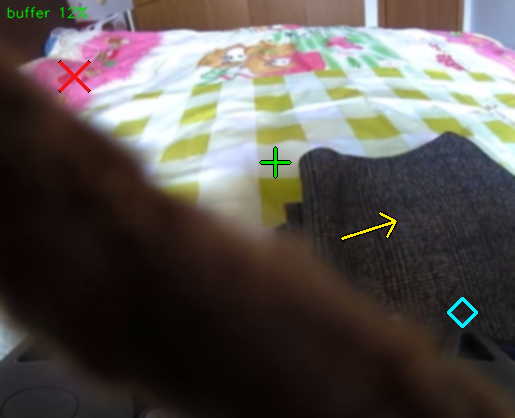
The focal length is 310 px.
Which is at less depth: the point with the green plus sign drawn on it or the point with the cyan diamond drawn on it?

point with the cyan diamond drawn on it

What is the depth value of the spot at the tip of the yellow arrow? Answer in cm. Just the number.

18.1

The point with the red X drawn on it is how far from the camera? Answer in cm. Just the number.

69.1

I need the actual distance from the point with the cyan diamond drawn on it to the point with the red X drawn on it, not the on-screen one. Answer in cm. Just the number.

94.2

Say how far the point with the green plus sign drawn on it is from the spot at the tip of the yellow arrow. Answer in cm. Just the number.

14.5

